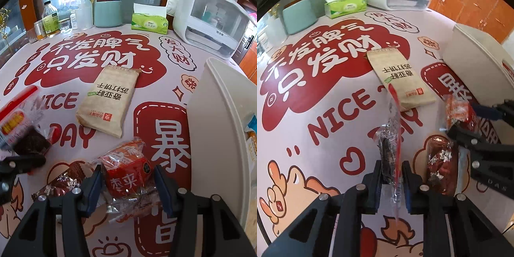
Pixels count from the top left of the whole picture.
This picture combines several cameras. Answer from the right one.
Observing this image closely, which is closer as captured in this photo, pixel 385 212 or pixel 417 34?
pixel 385 212

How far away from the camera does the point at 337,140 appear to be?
0.429 ft

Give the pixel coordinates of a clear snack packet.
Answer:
(391, 142)

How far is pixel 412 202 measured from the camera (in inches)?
2.57

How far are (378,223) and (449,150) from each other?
11.9cm

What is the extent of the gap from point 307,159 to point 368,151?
76 mm

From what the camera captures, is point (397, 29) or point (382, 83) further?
point (397, 29)

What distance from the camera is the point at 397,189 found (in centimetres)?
9.4

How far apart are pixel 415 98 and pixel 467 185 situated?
13.8 cm

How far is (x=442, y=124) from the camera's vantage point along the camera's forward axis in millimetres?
149

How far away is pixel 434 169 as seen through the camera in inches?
4.78

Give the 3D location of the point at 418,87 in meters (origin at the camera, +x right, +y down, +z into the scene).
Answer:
(0.042, -0.053, 0.148)

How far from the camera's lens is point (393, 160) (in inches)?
3.84

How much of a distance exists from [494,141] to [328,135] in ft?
0.852

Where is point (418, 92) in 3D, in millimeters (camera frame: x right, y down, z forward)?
(41, -47, 146)

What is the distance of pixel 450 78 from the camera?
0.593 ft

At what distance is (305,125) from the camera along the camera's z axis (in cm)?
13.3
